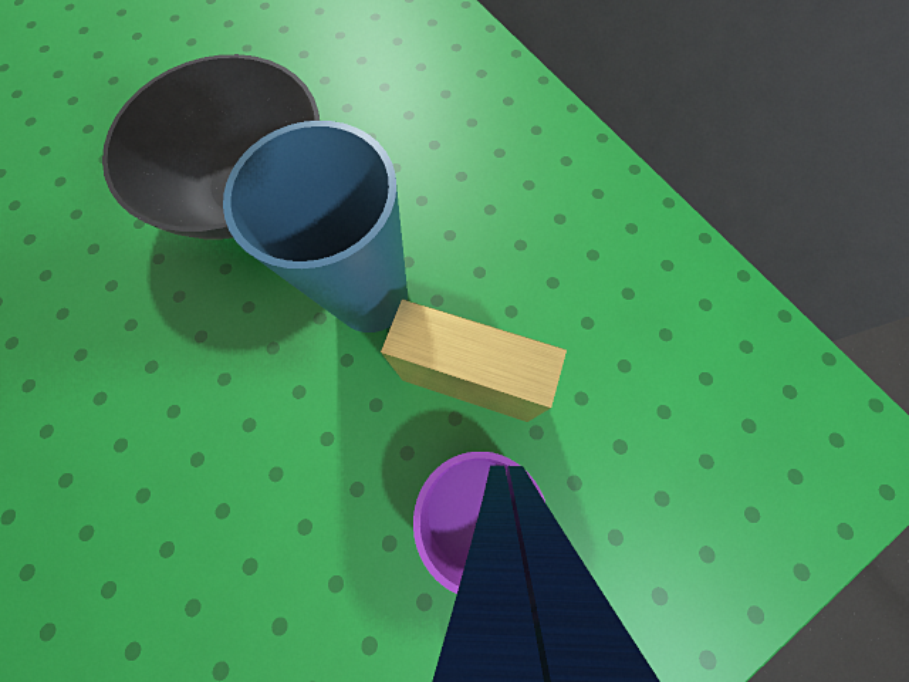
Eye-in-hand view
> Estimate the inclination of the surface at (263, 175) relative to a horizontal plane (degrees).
approximately 84 degrees
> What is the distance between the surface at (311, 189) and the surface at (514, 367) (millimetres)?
approximately 130 mm
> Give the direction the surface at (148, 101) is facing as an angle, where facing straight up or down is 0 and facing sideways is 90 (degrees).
approximately 76 degrees
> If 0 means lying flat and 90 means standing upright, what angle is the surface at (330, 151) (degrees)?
approximately 84 degrees
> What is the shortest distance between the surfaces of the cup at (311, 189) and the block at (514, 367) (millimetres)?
approximately 13 mm
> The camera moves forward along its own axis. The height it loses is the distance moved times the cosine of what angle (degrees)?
approximately 17 degrees
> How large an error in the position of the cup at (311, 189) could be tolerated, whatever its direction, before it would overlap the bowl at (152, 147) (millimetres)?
approximately 34 mm
